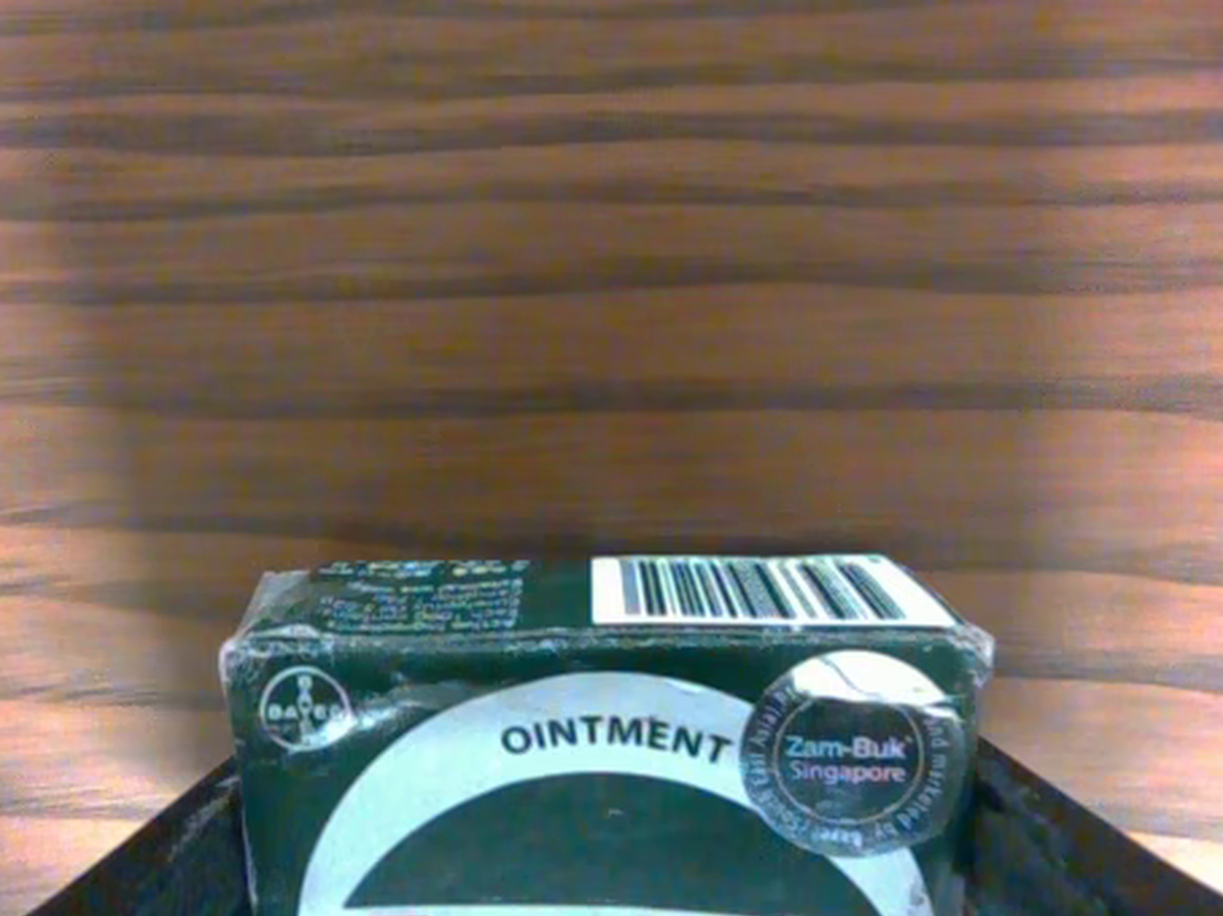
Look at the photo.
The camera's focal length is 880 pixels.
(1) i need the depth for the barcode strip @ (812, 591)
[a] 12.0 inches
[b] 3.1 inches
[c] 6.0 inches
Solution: b
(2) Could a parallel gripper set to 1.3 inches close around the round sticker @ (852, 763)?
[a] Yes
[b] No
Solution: a
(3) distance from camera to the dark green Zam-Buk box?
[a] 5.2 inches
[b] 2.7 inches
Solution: b
